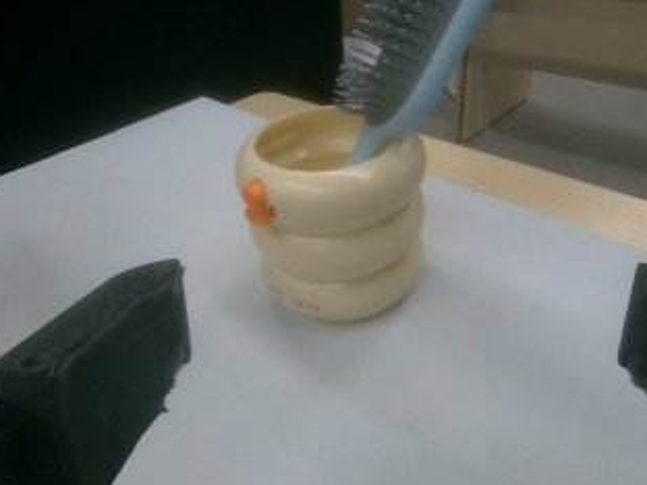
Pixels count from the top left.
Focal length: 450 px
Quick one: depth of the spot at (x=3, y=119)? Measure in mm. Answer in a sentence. The camera is separated from the spot at (x=3, y=119) by 1090 mm.
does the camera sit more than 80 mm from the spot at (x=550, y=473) Yes
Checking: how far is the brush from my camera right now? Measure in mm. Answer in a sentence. The distance between the lens and the brush is 202 mm.
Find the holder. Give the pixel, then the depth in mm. (x=336, y=229), 223 mm
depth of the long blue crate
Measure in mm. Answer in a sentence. I don't see a long blue crate.
